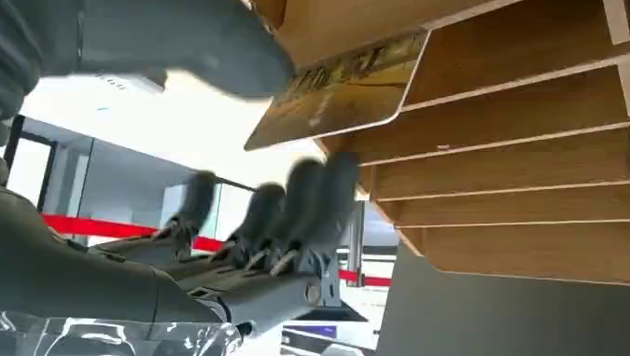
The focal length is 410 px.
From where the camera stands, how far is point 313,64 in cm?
14.3

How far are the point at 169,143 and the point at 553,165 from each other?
45.5 cm

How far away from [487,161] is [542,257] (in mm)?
60

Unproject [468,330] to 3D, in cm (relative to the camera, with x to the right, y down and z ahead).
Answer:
(10.5, 10.5, 28.4)

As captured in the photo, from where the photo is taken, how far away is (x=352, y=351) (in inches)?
343.44

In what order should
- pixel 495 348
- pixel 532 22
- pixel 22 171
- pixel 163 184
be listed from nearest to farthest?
pixel 532 22 < pixel 495 348 < pixel 22 171 < pixel 163 184

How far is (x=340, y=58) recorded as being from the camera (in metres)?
0.137

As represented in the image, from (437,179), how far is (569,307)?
15.1cm

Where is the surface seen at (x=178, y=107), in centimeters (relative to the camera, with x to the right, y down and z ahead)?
(-13.7, -7.1, 39.7)

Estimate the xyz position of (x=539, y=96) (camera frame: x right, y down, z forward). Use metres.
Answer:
(0.077, -0.028, 0.145)

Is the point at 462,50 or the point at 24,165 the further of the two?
the point at 24,165

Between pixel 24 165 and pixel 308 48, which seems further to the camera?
pixel 24 165

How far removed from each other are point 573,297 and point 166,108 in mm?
372

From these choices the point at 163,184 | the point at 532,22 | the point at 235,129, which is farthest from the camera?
the point at 163,184

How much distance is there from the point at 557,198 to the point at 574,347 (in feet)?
0.423

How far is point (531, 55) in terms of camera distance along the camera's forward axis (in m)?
0.123

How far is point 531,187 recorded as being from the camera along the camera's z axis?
15.8cm

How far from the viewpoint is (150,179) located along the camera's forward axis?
4033 millimetres

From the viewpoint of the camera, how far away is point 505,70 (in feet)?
0.412

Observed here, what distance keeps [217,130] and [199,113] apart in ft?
0.169

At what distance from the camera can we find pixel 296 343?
958.9cm

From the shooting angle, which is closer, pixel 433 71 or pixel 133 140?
pixel 433 71

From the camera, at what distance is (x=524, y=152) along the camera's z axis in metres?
0.167
